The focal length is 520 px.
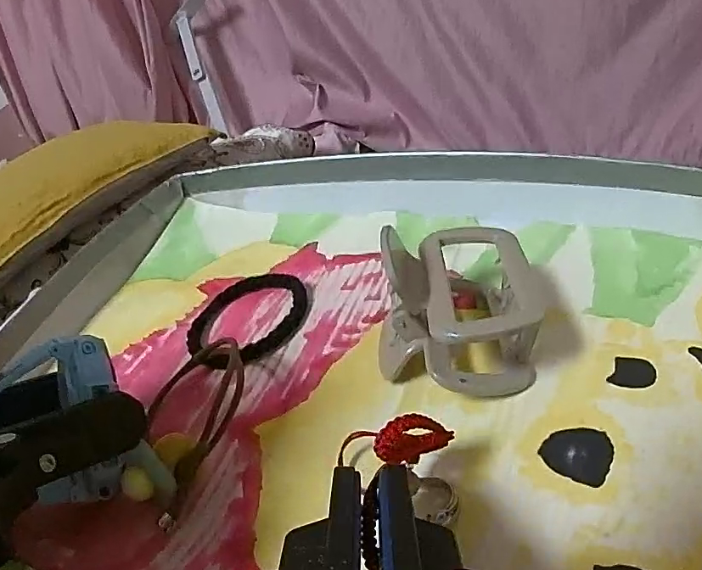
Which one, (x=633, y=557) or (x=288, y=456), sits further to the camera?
(x=288, y=456)

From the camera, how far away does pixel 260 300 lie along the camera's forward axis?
9.06 inches

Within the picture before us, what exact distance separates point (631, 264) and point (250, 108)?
1237 mm

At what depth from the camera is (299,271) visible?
0.805ft

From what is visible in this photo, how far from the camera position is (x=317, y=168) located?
0.279 m

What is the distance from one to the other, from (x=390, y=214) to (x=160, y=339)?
0.128 m

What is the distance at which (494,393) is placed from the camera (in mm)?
157

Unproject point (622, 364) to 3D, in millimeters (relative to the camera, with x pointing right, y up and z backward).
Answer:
(91, -24, -157)

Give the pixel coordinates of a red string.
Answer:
(411, 438)

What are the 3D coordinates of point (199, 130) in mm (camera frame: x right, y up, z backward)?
(-245, 256, -801)

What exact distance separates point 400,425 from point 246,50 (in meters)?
1.269

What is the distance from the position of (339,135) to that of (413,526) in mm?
1074

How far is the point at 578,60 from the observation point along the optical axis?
89.5 centimetres

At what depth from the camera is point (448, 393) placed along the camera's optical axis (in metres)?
0.165

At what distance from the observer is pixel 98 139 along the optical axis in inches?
28.33

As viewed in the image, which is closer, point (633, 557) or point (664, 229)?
point (633, 557)

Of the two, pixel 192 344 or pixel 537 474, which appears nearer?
pixel 537 474

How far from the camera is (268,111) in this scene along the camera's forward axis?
1.274m
